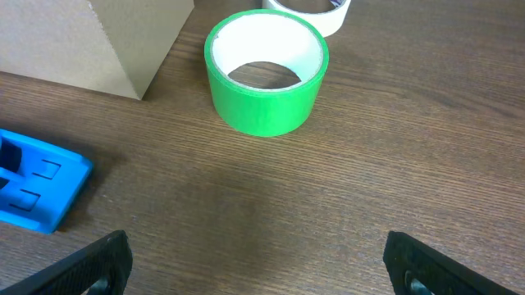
jaw alignment to the green tape roll at column 266, row 73: 0.4cm to the right, 3.1cm up
lateral gap from the jaws to the flat blue plastic case at column 33, row 188: 15.2cm to the left
TCP to the flat blue plastic case at column 33, row 188 along tool axis: 7.5cm
the green tape roll at column 266, row 73 forward separation from the jaw tips along the approach axis: 18.0cm
